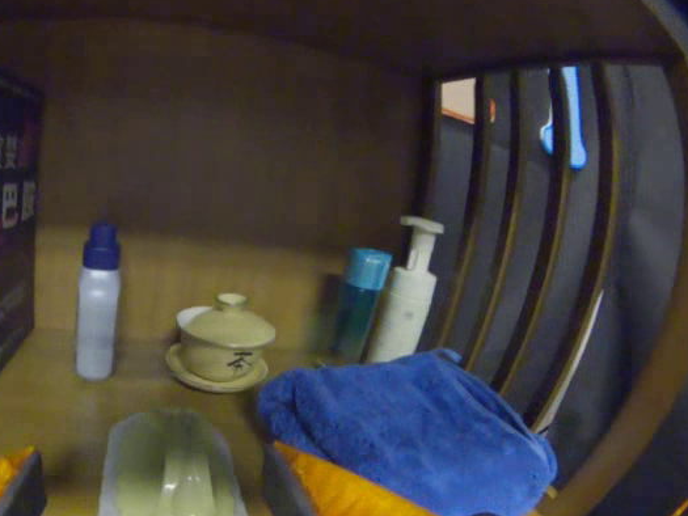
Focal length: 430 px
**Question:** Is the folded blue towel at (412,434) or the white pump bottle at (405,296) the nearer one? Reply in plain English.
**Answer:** Of the two, the folded blue towel at (412,434) and the white pump bottle at (405,296), the one nearest the camera is the folded blue towel.

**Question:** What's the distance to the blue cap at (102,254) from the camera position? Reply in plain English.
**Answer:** The image puts the blue cap at (102,254) at a depth of 26.8 cm.

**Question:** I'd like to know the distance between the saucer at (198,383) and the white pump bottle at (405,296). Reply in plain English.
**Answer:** The saucer at (198,383) and the white pump bottle at (405,296) are 20.7 cm apart.

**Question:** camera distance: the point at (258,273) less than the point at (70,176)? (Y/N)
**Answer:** N

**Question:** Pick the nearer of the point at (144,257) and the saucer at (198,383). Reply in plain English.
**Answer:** Between the point at (144,257) and the saucer at (198,383), the one that comes first in depth is the saucer at (198,383).

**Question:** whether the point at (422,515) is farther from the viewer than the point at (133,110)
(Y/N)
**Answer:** N

